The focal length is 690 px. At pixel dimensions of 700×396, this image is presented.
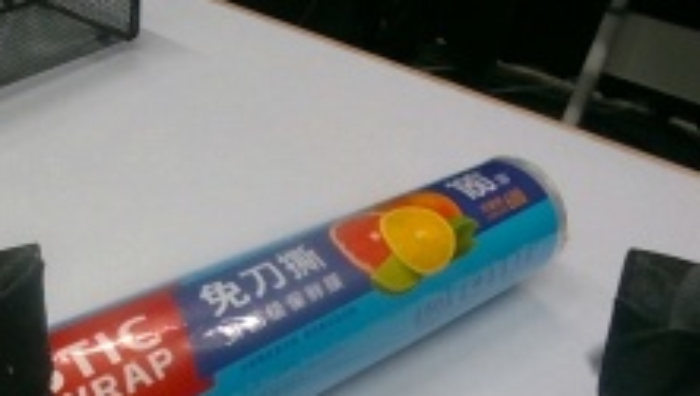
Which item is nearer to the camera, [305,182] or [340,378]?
[340,378]

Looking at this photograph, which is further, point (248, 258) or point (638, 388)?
point (248, 258)

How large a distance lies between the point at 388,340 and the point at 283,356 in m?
0.05

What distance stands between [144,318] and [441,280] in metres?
0.12

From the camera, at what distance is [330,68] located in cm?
54.7

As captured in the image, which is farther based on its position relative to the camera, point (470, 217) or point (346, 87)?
point (346, 87)

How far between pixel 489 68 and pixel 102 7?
5.370 feet

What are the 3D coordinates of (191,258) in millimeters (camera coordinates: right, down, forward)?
(-77, 29, 327)

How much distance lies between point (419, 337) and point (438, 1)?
178.8cm

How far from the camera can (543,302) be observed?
13.80 inches

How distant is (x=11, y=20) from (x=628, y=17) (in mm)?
1702

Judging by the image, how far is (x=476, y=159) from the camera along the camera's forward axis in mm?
462

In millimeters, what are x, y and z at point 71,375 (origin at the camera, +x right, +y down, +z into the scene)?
(-79, 50, 184)

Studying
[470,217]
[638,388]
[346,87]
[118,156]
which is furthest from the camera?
[346,87]

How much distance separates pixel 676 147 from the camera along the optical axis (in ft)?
6.88

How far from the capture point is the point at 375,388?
28.1cm

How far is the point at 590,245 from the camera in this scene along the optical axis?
40.0 centimetres

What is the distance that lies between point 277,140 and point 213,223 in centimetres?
10.0

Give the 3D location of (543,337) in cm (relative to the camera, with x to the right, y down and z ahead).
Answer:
(8.8, 6.5, 32.8)

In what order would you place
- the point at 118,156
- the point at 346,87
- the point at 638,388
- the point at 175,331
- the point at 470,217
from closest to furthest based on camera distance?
1. the point at 638,388
2. the point at 175,331
3. the point at 470,217
4. the point at 118,156
5. the point at 346,87

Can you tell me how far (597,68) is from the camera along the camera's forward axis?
71.59 inches

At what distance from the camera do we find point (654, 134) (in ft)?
6.98

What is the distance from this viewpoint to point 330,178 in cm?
41.1
